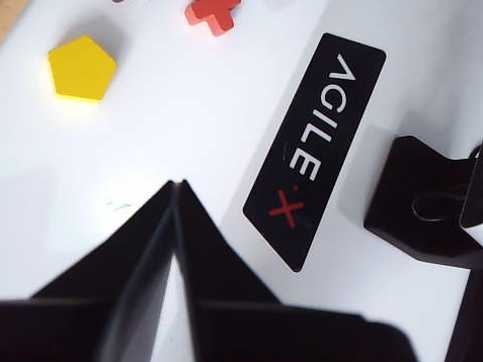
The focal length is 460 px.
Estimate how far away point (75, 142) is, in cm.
26.4
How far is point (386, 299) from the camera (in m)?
0.376
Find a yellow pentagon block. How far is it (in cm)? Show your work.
Location: (83, 69)
Edge pixels: (77, 38), (90, 100)
Apparent size = √((90 − 77)² + (100 − 38)²) = 63 px
Actual size ≈ 3.6 cm
Depth = focal length × actual size / apparent size = 460 × 3.6 / 63 = 26.3 cm
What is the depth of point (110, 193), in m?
0.266
